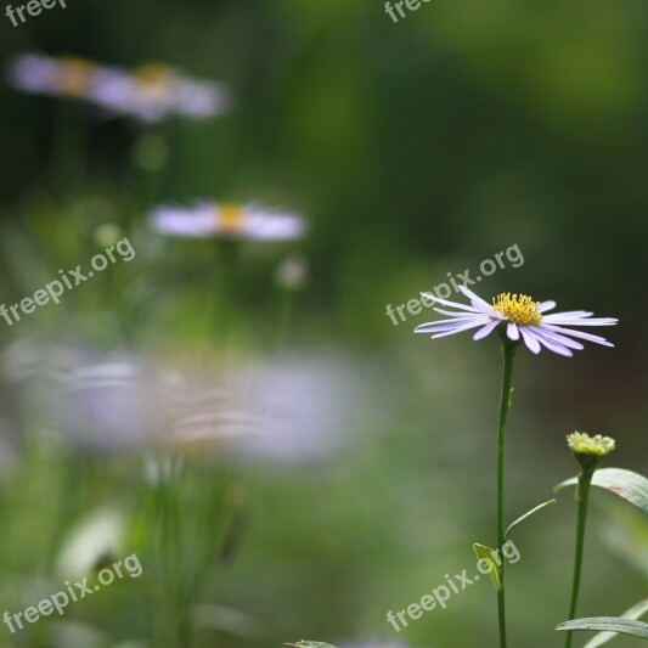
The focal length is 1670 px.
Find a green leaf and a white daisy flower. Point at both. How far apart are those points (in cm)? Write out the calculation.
Green leaf: at (642, 499), depth ≈ 27.2 cm
White daisy flower: at (516, 322), depth ≈ 29.6 cm
Difference across the image ≈ 3.5 cm
Depth difference = 29.6 - 27.2 = 2.4 cm
Total distance = √(difference across the image² + depth difference²) = √(3.5² + 2.4²) = 4.2 cm
